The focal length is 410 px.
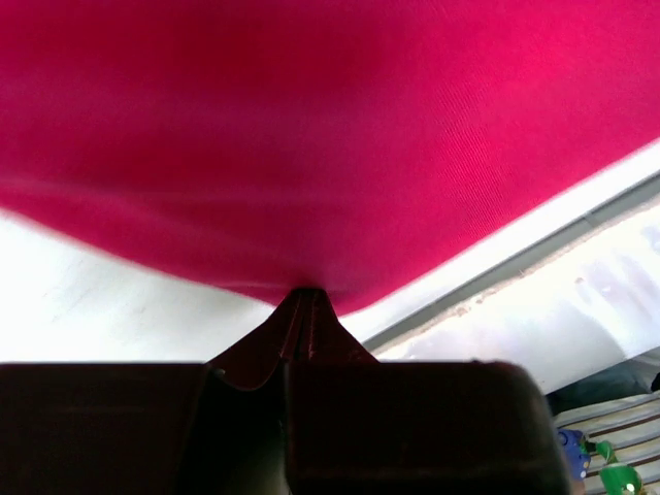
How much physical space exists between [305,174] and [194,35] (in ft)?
0.142

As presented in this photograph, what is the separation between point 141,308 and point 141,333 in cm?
1.9

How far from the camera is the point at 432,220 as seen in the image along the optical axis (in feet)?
0.420

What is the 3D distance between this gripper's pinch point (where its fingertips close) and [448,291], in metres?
0.098

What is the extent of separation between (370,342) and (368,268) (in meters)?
0.109

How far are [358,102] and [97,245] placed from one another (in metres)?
0.082

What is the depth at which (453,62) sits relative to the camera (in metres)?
0.092

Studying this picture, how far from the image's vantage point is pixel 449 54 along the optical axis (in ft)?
0.297

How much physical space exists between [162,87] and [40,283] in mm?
76

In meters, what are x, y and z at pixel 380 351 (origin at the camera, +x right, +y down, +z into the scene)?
(0.036, 0.062, 0.251)

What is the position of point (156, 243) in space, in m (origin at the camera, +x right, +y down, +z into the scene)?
(-0.049, -0.002, 0.119)

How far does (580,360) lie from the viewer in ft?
1.669

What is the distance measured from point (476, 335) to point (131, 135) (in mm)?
254

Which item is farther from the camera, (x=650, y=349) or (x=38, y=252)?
(x=650, y=349)

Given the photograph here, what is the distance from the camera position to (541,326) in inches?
12.10

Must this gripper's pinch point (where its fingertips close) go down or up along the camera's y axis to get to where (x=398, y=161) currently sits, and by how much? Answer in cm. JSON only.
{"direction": "up", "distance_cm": 4.1}

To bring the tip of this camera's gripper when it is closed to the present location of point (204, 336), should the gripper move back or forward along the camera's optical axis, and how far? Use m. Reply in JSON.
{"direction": "forward", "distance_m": 0.028}

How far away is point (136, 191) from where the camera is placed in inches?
4.03

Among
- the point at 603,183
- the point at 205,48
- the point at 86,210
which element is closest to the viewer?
the point at 205,48

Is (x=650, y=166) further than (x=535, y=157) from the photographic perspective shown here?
Yes

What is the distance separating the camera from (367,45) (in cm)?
8.5

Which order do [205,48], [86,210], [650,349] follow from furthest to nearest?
[650,349], [86,210], [205,48]

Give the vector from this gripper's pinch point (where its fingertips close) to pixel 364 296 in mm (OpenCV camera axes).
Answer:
(22, 1, 13)

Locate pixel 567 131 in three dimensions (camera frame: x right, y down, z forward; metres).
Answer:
(0.068, -0.033, 0.112)

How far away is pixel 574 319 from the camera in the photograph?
0.324 metres

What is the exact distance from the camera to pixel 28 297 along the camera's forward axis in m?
0.123

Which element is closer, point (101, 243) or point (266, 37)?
point (266, 37)
